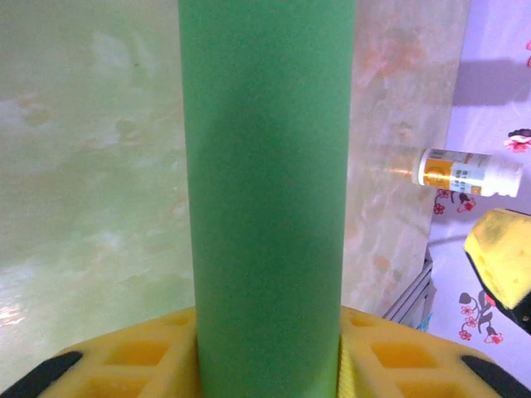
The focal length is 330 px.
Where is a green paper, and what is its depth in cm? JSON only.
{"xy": [266, 64], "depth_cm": 4.6}
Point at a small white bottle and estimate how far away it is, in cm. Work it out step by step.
Position in the image: (460, 172)
Endpoints: (464, 192), (470, 153)
Apparent size = √((470 − 464)² + (192 − 153)²) = 39 px
Physical size ≈ 4.7 cm
Distance from the camera = focal length × physical size / apparent size = 330 × 4.7 / 39 = 39.8 cm
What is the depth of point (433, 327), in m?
0.645
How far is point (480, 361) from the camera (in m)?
0.062
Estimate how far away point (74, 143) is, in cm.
10.9
